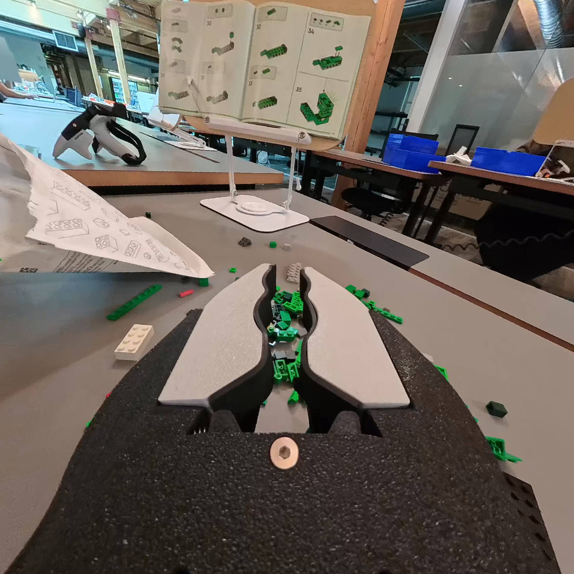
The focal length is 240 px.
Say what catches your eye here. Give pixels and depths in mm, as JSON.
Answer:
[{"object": "open instruction booklet", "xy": [264, 62], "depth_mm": 422}, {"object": "white book stand", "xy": [257, 211], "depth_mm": 539}, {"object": "bag", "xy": [93, 236], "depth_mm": 205}, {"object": "white brick", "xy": [134, 341], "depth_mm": 201}, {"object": "long green plate", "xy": [134, 302], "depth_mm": 250}]

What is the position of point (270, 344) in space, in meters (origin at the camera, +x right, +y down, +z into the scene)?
(-0.015, 0.054, 0.226)

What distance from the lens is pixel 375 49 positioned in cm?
222.9

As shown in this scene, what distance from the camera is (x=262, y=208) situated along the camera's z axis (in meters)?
0.559

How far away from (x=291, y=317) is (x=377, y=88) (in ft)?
9.929

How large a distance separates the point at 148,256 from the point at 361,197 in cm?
234.1

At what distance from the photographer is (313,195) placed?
2.488 meters

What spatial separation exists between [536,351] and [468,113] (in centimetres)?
387.5

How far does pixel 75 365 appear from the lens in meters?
0.188

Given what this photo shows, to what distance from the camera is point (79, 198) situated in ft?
0.699

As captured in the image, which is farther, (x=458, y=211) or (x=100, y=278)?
(x=458, y=211)

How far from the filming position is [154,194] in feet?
1.882

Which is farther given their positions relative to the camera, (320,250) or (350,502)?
(320,250)

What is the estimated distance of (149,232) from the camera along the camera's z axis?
1.098ft

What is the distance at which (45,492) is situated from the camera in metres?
0.127

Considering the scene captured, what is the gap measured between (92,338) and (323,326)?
0.224m

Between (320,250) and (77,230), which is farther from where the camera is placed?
(320,250)

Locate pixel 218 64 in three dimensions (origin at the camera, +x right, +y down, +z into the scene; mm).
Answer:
(-126, -410, 444)
